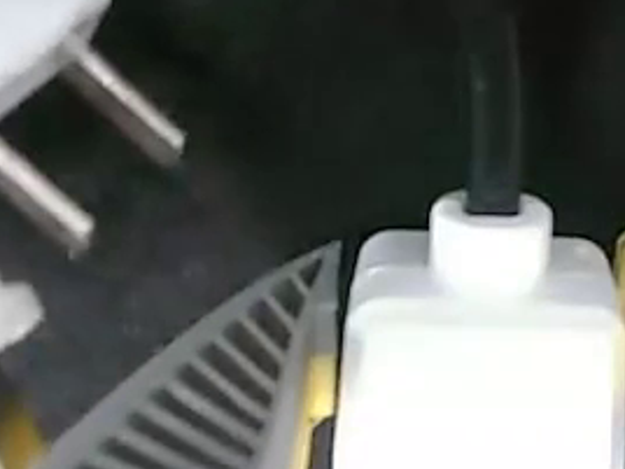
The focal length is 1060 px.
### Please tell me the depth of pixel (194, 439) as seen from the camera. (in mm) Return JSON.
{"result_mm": 99}

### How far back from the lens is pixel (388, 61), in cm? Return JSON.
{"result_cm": 11.0}

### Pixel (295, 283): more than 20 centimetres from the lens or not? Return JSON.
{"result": false}

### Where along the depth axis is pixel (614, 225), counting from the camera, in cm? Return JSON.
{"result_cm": 11.8}

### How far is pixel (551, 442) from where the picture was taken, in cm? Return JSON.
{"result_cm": 10.7}

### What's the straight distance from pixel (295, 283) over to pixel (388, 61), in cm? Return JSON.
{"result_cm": 2.7}

